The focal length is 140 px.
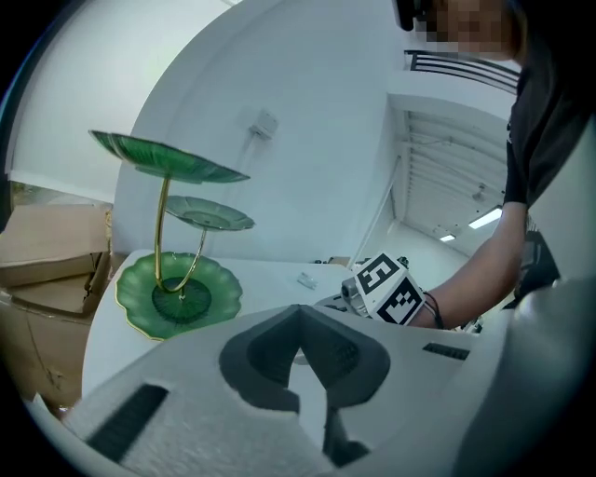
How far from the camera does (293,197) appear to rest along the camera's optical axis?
699 millimetres

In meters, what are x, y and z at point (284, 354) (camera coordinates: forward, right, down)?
(0.075, -0.008, 0.077)

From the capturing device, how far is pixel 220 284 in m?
0.30

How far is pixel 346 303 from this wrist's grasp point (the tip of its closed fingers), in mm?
124

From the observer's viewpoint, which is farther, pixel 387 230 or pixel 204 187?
pixel 387 230

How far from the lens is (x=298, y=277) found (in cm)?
55.5

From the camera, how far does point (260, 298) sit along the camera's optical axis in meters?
0.38

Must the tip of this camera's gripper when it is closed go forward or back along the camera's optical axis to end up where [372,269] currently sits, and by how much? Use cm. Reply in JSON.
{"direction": "forward", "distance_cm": 7.3}

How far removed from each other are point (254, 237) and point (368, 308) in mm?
578

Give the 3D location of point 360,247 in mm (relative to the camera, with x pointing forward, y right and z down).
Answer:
(2003, 955, 170)

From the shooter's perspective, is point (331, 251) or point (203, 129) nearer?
point (203, 129)

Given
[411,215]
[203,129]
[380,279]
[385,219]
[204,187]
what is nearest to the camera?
[380,279]

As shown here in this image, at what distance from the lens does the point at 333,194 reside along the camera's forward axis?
92.8 centimetres

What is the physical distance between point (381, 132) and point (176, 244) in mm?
1702

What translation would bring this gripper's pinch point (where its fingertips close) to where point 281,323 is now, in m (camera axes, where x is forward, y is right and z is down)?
(-0.035, -0.017, -0.002)

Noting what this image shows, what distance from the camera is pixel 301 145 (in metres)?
0.58

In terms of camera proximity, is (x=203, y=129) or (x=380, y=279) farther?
(x=203, y=129)

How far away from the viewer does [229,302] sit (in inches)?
10.43

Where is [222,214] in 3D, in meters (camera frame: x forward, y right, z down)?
(0.336, -0.194, -0.055)

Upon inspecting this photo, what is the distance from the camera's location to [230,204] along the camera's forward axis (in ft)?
1.62

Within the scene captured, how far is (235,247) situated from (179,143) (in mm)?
438

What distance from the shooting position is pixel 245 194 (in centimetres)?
51.9

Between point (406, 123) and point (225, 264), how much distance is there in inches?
87.91

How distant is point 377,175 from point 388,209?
2.38 meters

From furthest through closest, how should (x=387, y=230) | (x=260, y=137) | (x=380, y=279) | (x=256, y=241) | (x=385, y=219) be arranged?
(x=387, y=230) > (x=385, y=219) > (x=256, y=241) > (x=260, y=137) > (x=380, y=279)

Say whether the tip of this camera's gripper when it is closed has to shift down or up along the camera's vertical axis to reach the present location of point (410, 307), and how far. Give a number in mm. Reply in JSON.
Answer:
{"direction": "down", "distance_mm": 33}

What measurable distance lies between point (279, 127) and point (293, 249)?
2.169 ft
